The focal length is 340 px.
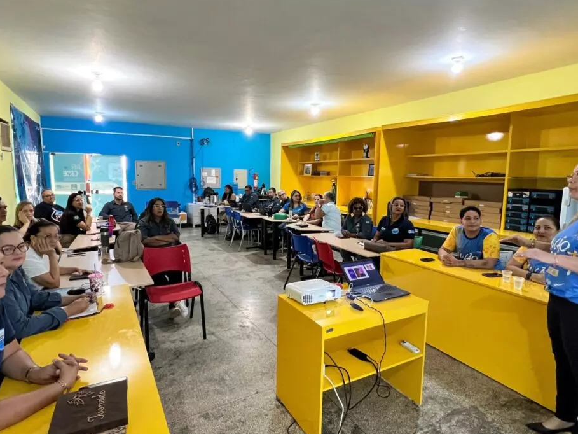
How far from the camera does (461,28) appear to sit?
286 cm

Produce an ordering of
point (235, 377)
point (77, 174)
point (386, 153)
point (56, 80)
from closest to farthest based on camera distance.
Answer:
point (235, 377) < point (56, 80) < point (386, 153) < point (77, 174)

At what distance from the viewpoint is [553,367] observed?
7.27 ft

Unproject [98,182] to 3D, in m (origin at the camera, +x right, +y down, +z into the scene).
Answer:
(-5.04, -0.92, 8.71)

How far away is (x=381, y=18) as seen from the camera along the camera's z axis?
269 cm

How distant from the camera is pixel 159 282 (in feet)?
12.0

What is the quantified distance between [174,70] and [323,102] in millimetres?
2693

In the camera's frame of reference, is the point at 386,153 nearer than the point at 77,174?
Yes

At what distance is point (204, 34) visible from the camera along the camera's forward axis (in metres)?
2.98

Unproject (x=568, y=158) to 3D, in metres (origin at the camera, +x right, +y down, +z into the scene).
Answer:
(3.38, -0.71, 4.17)

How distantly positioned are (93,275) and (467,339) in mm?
2798

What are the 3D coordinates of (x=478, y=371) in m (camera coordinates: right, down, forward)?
(1.47, 1.21, 2.67)

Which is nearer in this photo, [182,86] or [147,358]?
[147,358]

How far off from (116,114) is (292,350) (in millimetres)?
7339

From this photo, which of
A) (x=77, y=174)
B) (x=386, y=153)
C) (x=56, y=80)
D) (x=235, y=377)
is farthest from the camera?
(x=77, y=174)

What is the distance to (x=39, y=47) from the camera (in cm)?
331

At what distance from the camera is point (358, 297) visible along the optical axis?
212cm

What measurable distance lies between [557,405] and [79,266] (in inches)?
146

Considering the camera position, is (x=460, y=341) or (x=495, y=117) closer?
(x=460, y=341)

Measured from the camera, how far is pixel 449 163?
5640mm

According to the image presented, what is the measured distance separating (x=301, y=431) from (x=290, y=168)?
24.8 feet

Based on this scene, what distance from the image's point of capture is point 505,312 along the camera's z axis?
2.43m

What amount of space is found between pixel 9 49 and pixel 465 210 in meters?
4.85
